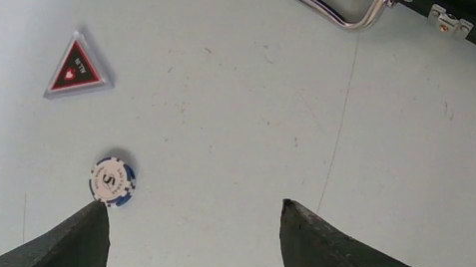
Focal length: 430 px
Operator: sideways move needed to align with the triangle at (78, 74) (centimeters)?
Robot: left by 11
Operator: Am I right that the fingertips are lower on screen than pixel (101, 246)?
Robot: no
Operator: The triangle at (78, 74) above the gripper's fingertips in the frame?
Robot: yes
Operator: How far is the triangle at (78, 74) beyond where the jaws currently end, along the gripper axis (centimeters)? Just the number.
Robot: 23
